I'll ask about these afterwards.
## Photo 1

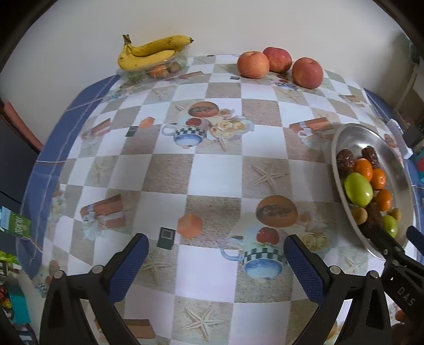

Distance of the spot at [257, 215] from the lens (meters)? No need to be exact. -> Roughly 0.18 meters
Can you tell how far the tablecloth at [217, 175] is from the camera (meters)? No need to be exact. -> Roughly 0.21 meters
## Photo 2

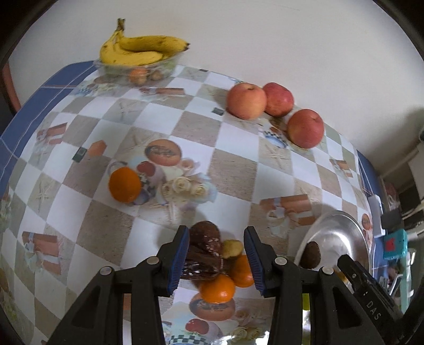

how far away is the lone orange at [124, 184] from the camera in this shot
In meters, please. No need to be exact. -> Roughly 0.15 meters
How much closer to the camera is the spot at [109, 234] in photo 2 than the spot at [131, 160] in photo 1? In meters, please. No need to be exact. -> 0.08 meters
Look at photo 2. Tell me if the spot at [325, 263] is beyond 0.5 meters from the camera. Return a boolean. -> False
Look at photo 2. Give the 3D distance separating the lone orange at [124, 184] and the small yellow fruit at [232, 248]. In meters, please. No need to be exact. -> Roughly 0.13 meters
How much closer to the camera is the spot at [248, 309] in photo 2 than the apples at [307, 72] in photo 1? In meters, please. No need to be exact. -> 0.09 meters
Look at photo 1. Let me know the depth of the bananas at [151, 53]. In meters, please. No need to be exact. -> Roughly 0.29 meters
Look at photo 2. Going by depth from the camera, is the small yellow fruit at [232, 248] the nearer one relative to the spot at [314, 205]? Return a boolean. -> True
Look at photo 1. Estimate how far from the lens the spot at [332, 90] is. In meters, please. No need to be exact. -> Roughly 0.28 meters
